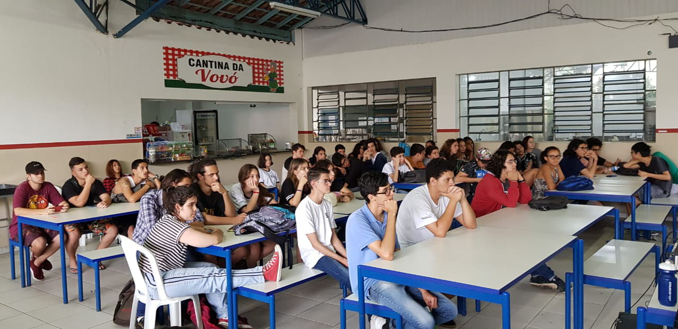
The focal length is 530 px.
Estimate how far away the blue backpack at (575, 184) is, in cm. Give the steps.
Edges: (557, 186), (593, 183)
True size ≈ 34.7 cm
Apparent size = sqrt((593 - 557)^2 + (186 - 183)^2) = 36 px
Distance from the camera = focal length * true size / apparent size = 530 * 34.7 / 36 = 510.9 cm
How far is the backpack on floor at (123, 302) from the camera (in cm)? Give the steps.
Edges: (130, 279), (122, 326)
True size ≈ 31.4 cm
Apparent size = sqrt((130 - 122)^2 + (326 - 279)^2) = 48 px
Distance from the camera = focal length * true size / apparent size = 530 * 31.4 / 48 = 346.7 cm
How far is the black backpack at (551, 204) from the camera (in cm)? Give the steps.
Edges: (528, 205), (569, 201)
True size ≈ 31.6 cm
Apparent size = sqrt((569 - 528)^2 + (205 - 201)^2) = 41 px
Distance from the camera = focal length * true size / apparent size = 530 * 31.6 / 41 = 408.5 cm
